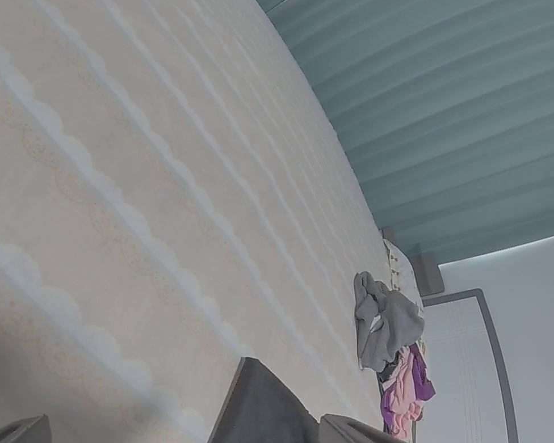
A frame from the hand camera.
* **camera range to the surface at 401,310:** 60.5 cm
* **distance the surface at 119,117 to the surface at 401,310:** 61.4 cm
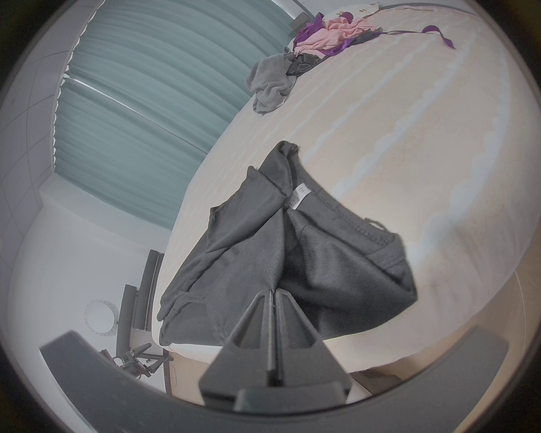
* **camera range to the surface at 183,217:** 73.7 cm
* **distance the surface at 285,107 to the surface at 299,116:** 11.3 cm
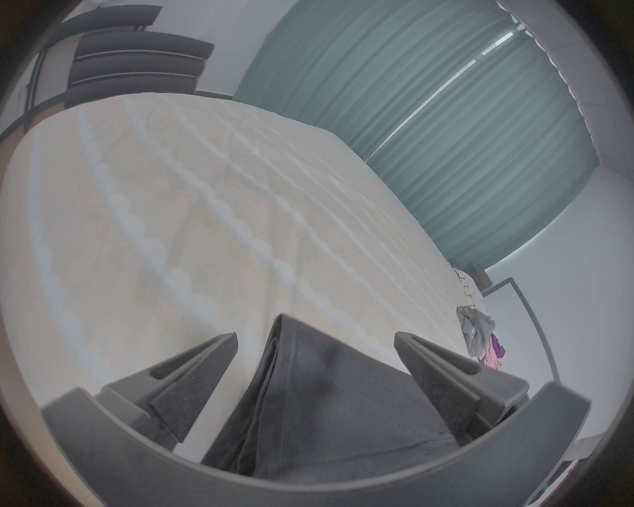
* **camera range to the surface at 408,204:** 141.1 cm
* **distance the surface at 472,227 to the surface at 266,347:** 192.6 cm
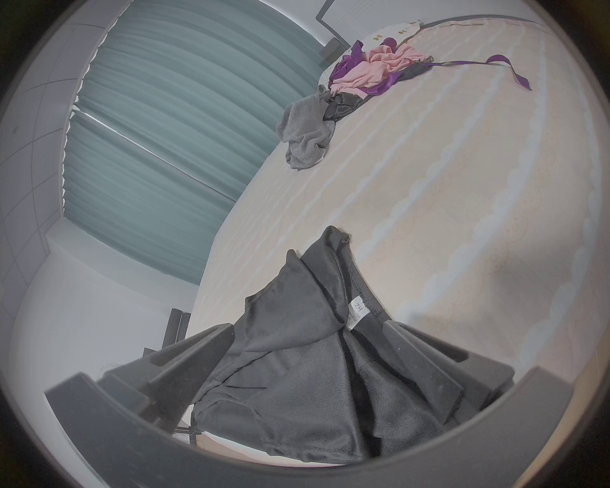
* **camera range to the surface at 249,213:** 66.2 cm
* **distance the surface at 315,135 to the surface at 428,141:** 26.2 cm
